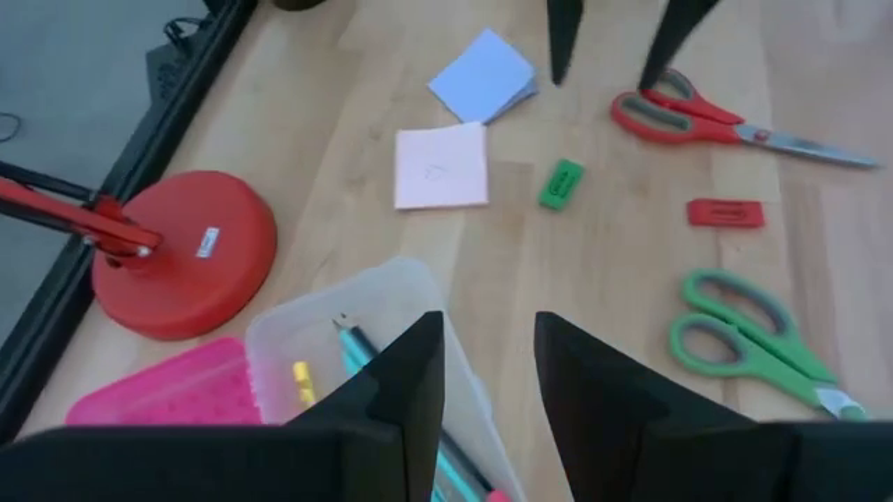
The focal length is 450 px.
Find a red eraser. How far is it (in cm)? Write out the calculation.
Location: (726, 214)
Endpoints: (687, 213), (763, 213)
Apparent size = 763 - 687 = 76 px
Real size ≈ 5.2 cm
Depth = focal length · real size / apparent size = 450 · 5.2 / 76 = 30.8 cm
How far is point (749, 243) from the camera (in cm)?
32.3
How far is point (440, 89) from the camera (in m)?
0.424
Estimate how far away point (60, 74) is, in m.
1.892
